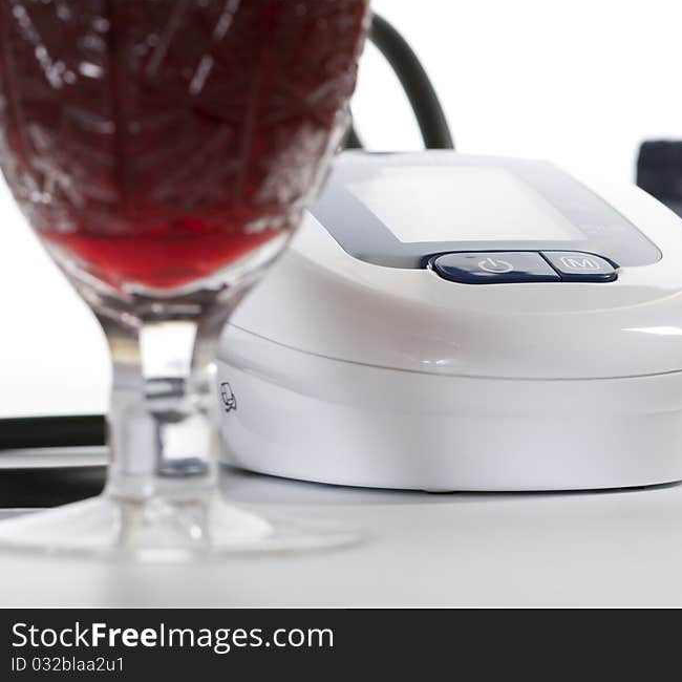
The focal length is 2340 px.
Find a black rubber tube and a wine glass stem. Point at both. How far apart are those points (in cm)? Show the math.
Black rubber tube: at (410, 86), depth ≈ 66.1 cm
Wine glass stem: at (162, 411), depth ≈ 38.9 cm
Difference in the image plane ≈ 9.1 cm
Depth difference = 66.1 − 38.9 = 27.2 cm
Straight-line distance = √(difference in the image plane² + depth difference²) = √(9.1² + 27.2²) = 28.7 cm
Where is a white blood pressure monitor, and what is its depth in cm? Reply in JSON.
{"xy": [478, 333], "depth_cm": 47.5}
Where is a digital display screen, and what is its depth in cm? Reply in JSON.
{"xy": [462, 206], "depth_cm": 52.7}
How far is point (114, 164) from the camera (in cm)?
38.9
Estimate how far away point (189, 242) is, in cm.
39.5
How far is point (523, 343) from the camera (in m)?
0.476
